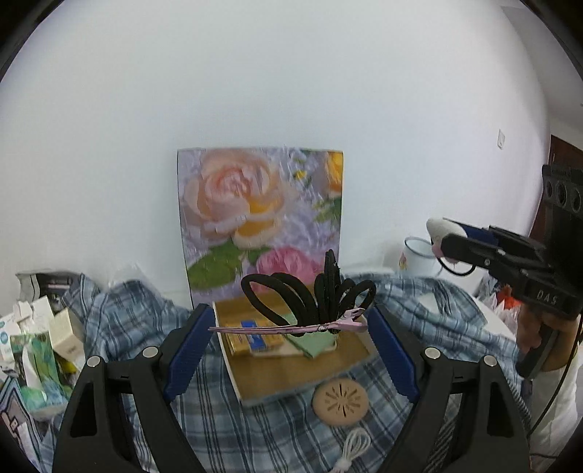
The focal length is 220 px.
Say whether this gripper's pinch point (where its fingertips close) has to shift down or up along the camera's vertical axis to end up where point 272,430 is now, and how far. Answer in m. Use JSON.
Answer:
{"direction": "down", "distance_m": 0.200}

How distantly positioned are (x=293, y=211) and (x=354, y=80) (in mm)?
307

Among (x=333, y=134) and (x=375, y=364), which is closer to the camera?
(x=375, y=364)

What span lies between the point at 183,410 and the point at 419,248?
0.639 meters

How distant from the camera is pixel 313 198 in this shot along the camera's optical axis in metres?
0.400

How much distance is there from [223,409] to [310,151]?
0.438 meters

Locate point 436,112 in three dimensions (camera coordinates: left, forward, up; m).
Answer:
(-0.415, 0.453, 0.381)

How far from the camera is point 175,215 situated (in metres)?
0.364

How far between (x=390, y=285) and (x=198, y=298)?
0.399 m

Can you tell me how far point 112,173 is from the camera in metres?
0.281

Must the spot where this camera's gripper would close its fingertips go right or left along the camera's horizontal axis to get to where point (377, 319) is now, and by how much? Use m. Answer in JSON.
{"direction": "right", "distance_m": 0.043}

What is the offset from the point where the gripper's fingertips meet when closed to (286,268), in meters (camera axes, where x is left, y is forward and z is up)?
(0.009, 0.291, -0.009)

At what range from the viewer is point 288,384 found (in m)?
0.284

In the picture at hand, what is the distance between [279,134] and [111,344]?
17.40 inches

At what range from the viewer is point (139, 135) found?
274 millimetres

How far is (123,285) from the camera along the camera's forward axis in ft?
1.018

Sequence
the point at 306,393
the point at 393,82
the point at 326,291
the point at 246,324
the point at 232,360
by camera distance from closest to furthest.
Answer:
the point at 326,291, the point at 306,393, the point at 232,360, the point at 246,324, the point at 393,82

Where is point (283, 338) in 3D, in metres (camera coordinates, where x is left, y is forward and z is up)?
(0.013, 0.332, -0.148)

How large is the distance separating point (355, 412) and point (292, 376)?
111 millimetres

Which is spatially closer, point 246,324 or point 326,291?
point 326,291

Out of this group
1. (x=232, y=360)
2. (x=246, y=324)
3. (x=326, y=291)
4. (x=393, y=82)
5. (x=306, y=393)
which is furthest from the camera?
(x=393, y=82)

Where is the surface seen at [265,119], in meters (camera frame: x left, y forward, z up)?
(0.044, 0.342, 0.219)

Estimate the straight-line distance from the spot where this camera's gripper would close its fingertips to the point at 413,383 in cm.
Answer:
8.5

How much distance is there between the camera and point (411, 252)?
501mm

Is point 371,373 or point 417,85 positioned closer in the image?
point 371,373

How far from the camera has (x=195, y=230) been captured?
351 millimetres

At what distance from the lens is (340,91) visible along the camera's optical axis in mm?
357
